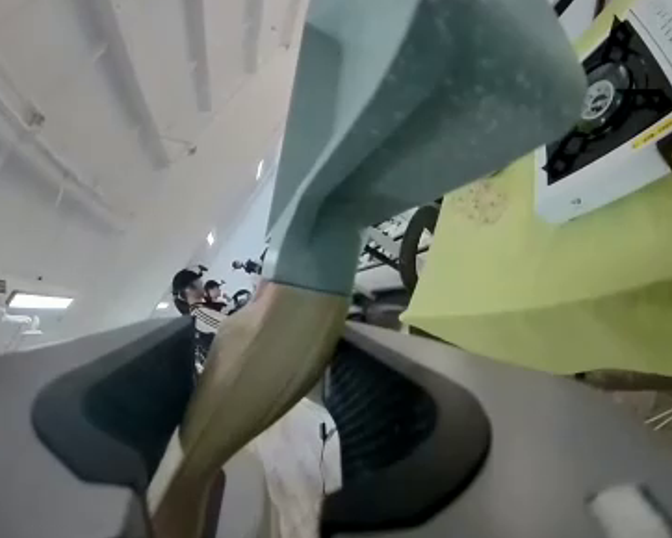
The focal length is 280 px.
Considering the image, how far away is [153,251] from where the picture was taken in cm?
392.8

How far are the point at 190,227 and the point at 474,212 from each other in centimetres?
446.1

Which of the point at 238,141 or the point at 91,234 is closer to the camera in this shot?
the point at 91,234

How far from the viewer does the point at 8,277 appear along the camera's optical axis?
75.55 inches

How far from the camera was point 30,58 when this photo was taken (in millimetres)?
920

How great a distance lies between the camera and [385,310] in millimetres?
2580

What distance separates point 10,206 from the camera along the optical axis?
5.034ft

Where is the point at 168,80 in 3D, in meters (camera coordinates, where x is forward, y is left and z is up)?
(2.908, 2.365, 2.644)

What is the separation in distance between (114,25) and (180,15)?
4.589 ft

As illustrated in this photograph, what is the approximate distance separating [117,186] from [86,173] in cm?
77.0

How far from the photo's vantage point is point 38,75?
1.081m

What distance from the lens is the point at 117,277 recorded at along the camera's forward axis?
3701 mm

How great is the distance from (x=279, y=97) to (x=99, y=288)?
5035 millimetres

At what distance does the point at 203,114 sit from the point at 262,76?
62.93 inches

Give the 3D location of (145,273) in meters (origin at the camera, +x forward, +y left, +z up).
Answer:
(3.876, 2.954, -0.236)

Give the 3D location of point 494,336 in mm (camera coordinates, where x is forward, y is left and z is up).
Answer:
(599, -330, -152)

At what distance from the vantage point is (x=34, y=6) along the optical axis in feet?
2.129

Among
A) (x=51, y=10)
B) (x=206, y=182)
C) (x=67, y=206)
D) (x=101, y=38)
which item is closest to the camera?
(x=51, y=10)

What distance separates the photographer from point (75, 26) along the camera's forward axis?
3.629ft

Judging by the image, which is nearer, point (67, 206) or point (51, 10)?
point (51, 10)

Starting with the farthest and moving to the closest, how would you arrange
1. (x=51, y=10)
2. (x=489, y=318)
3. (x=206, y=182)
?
(x=206, y=182), (x=51, y=10), (x=489, y=318)

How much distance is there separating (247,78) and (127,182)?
11.228 ft

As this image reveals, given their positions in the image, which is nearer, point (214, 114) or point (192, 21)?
point (192, 21)
